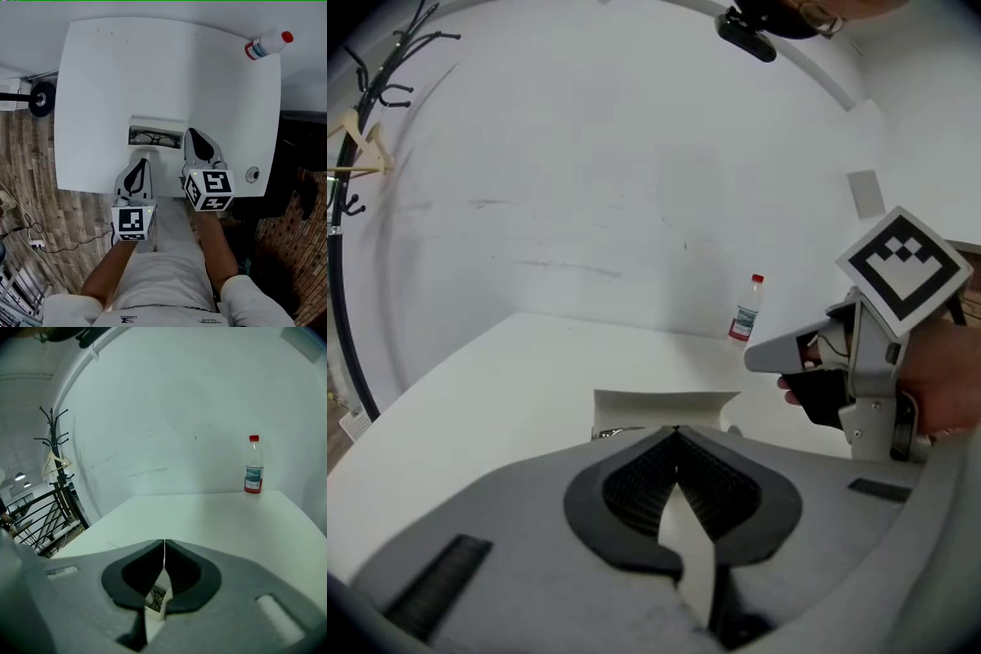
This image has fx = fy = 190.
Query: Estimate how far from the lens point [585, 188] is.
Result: Measured from the camera, point [585, 188] is 433 mm away.
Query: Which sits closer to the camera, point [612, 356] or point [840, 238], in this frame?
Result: Looking at point [612, 356] and point [840, 238], the camera sits closer to point [612, 356].
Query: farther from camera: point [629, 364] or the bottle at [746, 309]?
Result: Checking point [629, 364] against the bottle at [746, 309], the farther from the camera turns out to be the bottle at [746, 309].
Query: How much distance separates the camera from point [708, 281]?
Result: The camera is separated from point [708, 281] by 561 mm.
